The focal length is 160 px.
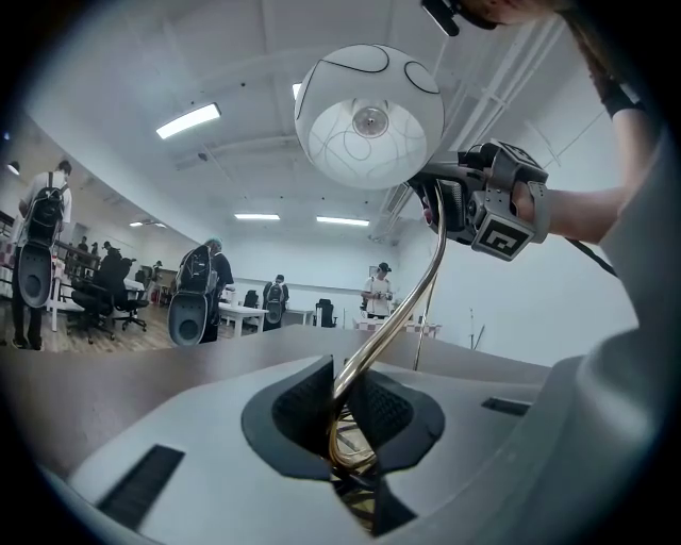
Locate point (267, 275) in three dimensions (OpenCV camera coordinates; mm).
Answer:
(-2228, 89, 4729)

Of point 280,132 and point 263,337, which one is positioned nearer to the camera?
point 263,337

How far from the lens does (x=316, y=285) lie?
4.722 meters

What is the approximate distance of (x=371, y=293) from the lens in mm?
2776

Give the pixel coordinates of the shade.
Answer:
(369, 116)

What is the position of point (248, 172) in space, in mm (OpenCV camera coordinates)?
(-1988, -2175, 2904)

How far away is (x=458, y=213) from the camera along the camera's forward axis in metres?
0.166

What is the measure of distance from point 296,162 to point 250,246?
3.235 meters

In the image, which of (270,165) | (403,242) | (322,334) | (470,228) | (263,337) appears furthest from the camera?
(403,242)

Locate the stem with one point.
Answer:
(424, 286)

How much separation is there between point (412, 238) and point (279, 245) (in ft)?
12.979

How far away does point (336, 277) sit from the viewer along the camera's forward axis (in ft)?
15.716

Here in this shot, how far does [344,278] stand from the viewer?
4.796 metres

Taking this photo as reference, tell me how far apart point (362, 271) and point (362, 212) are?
1761 millimetres

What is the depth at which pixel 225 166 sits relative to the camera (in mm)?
2638

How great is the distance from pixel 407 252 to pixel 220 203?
552.8cm

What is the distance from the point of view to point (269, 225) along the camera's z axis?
4767 millimetres

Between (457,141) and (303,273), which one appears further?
(303,273)

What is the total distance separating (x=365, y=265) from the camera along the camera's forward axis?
4892 mm
